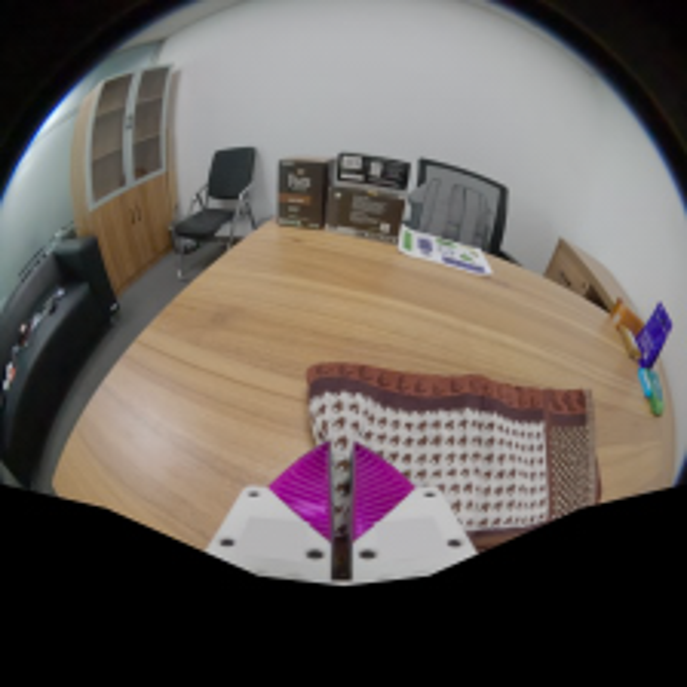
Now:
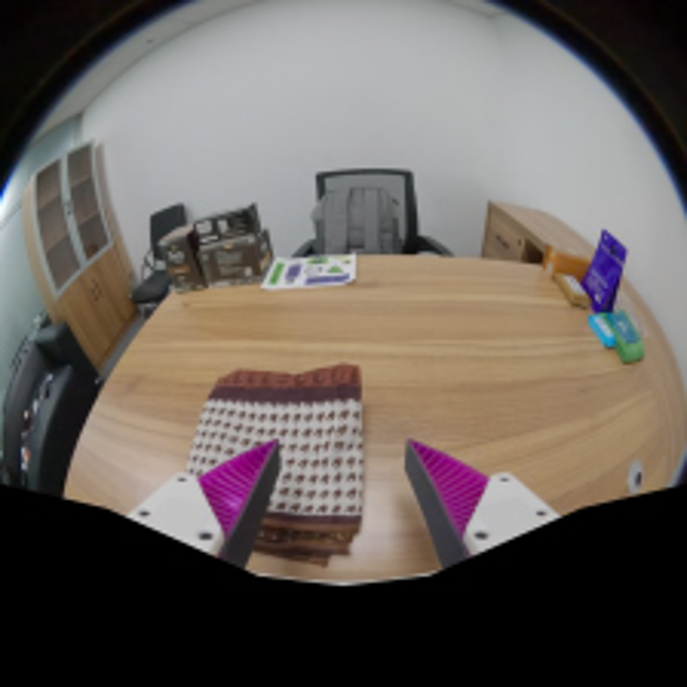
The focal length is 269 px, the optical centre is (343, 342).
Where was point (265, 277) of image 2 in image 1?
[399, 240]
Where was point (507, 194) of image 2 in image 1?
[571, 236]
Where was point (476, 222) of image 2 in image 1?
[538, 252]
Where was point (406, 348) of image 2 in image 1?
[547, 353]
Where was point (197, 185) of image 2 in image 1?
[277, 134]
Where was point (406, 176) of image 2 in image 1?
[501, 190]
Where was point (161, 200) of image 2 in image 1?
[230, 140]
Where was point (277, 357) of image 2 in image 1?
[443, 329]
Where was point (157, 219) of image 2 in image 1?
[223, 156]
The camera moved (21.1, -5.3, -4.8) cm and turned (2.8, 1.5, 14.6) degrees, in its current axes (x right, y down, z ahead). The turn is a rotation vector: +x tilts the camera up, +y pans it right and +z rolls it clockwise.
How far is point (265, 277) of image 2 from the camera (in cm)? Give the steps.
In image 1: (399, 240)
Lens distortion: too large to triangulate
Depth by eye ≈ 55.1 cm
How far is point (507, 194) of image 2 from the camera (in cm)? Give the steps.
In image 1: (571, 236)
Lens distortion: too large to triangulate
Depth by eye ≈ 131.2 cm
